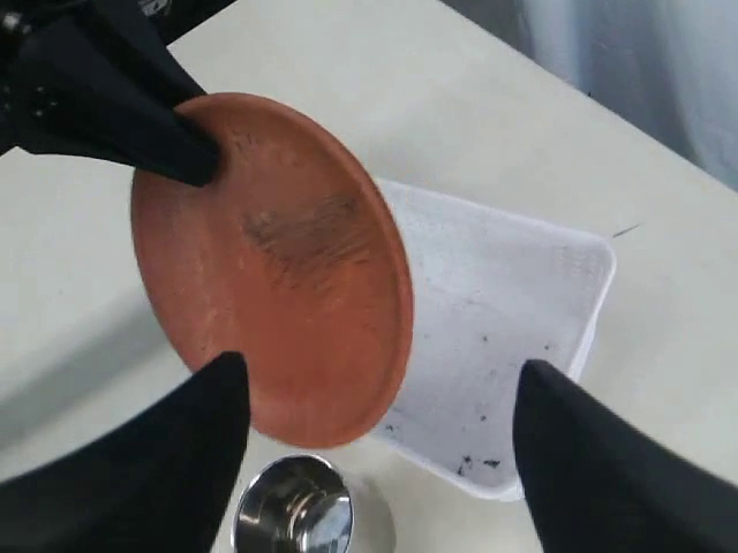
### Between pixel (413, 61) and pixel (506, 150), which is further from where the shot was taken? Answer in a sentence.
Pixel (413, 61) sits farther back.

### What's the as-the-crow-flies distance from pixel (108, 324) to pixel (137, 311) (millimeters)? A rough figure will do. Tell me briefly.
Best guess: 29 millimetres.

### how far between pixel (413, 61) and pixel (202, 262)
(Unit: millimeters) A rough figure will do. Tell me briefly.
About 397 millimetres.

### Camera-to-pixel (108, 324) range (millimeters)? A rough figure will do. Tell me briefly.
Looks like 502 millimetres.

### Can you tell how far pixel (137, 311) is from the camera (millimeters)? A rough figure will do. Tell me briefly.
498 millimetres from the camera.

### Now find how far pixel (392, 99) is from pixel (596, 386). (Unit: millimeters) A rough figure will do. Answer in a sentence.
It's about 312 millimetres.

